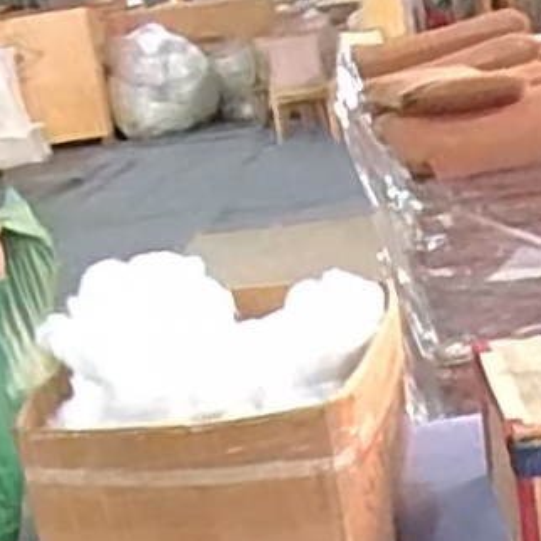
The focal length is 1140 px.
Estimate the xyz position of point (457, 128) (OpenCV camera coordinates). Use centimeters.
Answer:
(31.8, -24.0, 193.9)

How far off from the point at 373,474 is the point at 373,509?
0.03 metres

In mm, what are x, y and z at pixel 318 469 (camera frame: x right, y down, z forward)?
(32, 133, 759)

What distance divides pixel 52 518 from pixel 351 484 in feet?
0.73

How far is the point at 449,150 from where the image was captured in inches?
74.73

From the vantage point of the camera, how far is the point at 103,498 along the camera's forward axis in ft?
2.66

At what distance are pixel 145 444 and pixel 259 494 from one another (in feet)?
0.28

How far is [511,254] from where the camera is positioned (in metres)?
1.93

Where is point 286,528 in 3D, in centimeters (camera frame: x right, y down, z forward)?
(1.1, 17.8, 78.2)

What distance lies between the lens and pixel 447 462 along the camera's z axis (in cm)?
108.0

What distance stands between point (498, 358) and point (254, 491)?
311 millimetres

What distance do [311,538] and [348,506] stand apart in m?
0.03

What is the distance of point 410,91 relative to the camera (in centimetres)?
207.3

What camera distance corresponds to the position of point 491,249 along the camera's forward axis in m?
1.92

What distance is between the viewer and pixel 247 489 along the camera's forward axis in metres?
0.77

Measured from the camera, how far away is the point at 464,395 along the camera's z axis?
202.8cm

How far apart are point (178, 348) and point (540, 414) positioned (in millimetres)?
295

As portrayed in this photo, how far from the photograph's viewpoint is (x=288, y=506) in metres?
0.78
